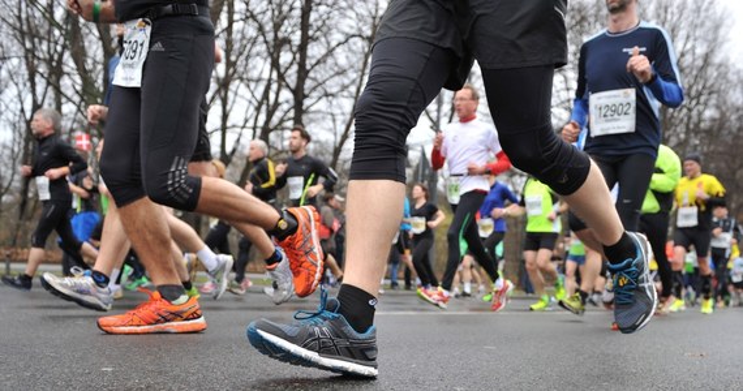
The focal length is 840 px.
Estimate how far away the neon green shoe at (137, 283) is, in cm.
1063.3
